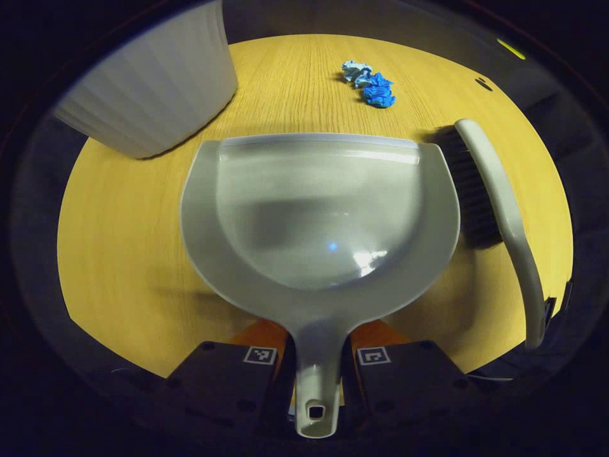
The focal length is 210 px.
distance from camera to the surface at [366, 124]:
17 centimetres
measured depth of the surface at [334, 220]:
15 centimetres
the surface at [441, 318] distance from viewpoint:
14 centimetres
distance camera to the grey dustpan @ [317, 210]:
15 centimetres
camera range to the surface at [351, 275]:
14 centimetres
